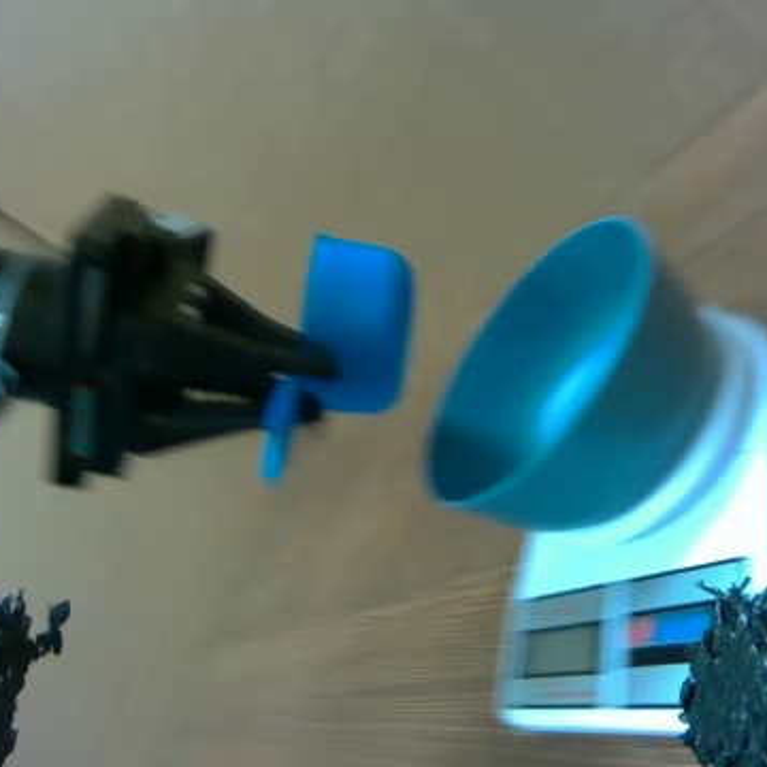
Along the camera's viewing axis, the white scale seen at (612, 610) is 32 cm out.
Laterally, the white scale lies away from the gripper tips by 11 cm right.
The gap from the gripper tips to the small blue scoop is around 22 cm.
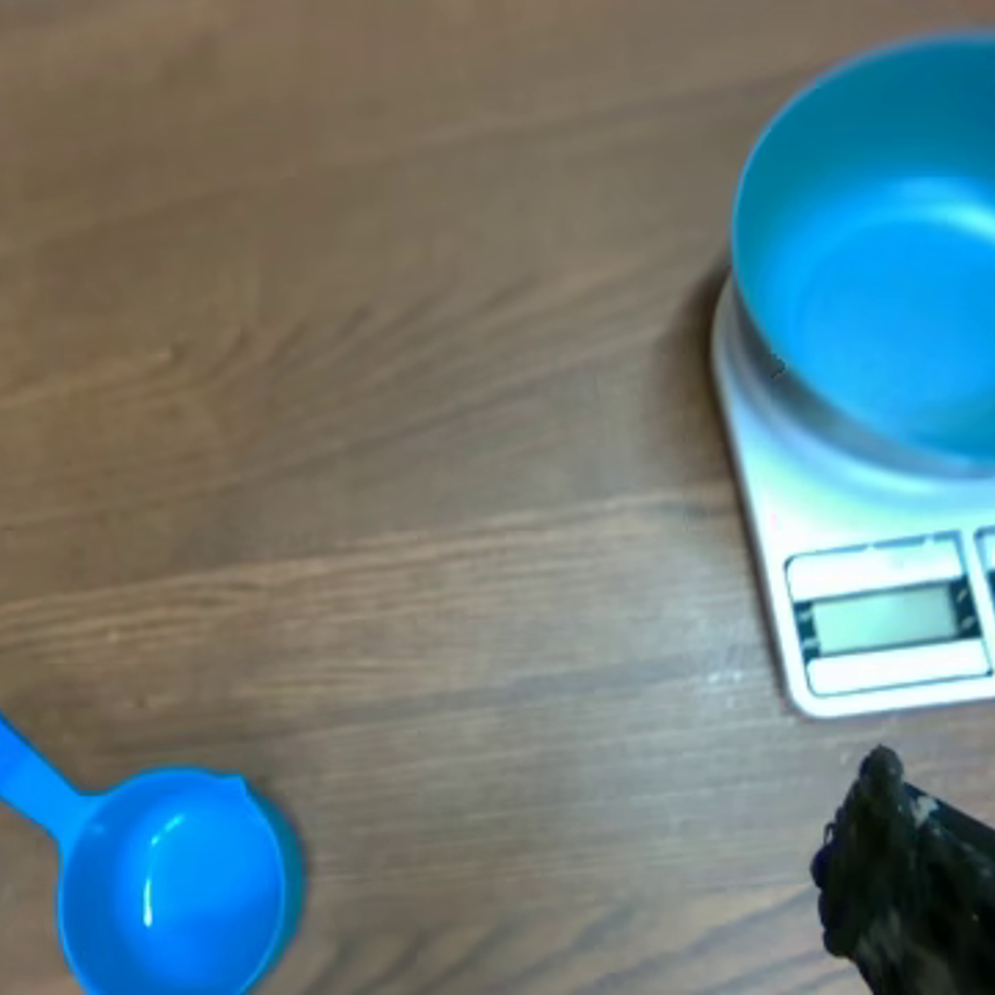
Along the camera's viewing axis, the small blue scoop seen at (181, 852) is 36 cm out.
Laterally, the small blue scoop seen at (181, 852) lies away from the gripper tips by 10 cm left.
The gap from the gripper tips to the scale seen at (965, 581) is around 33 cm.
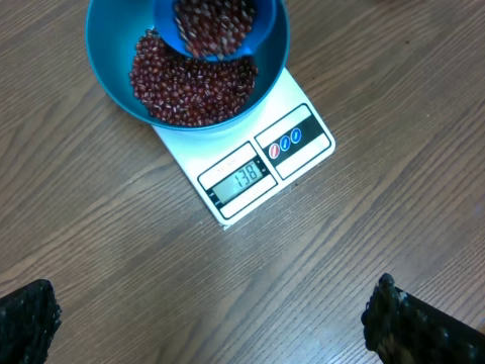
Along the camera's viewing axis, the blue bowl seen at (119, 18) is 30 cm out.
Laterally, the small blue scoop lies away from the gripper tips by 3 cm right.
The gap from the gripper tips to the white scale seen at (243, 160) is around 26 cm.
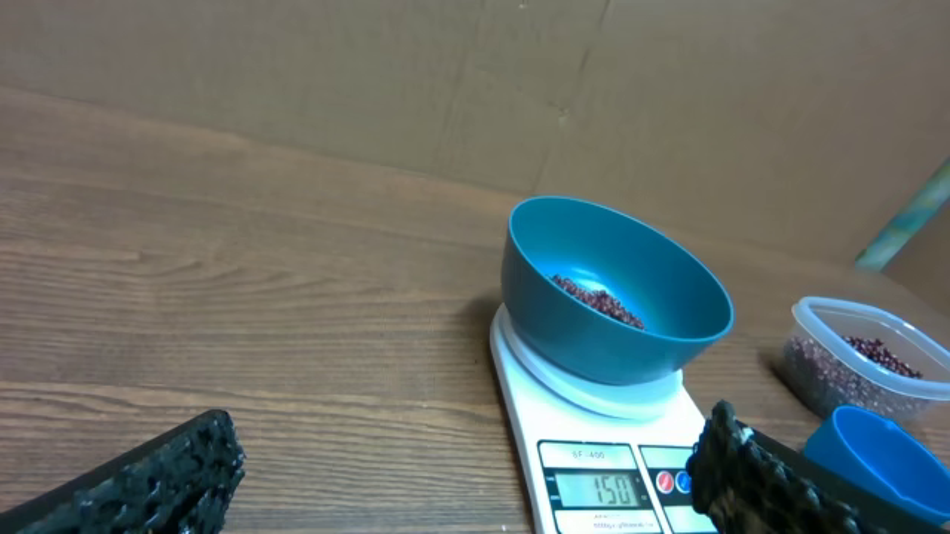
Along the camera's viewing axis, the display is 28 cm out.
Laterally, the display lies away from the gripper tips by 7 cm right.
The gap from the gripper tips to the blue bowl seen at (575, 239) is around 34 cm.
